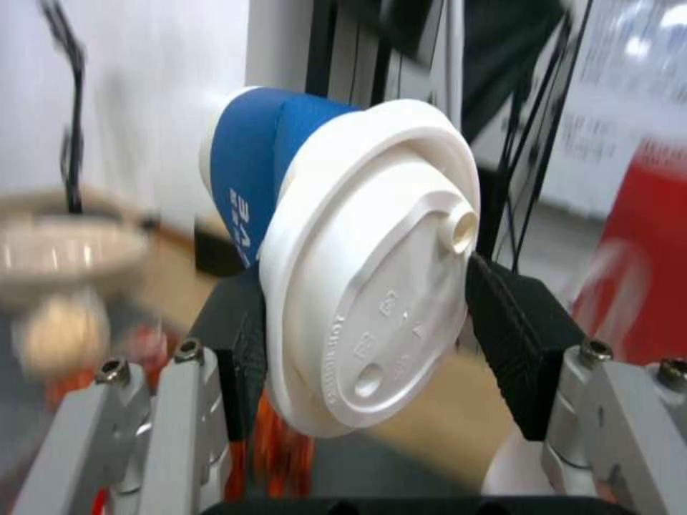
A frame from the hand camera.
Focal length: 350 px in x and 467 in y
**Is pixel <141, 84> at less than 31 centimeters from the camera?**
Nope

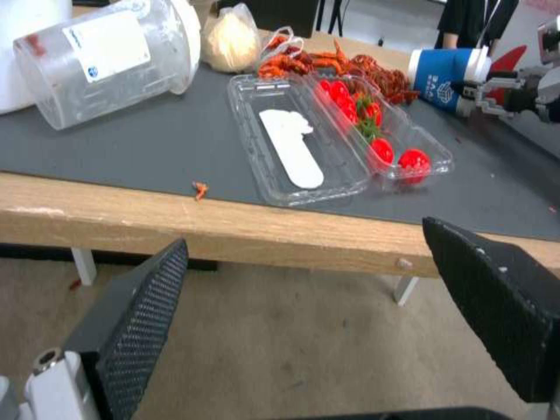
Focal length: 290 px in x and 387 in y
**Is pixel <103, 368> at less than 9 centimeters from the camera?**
Yep

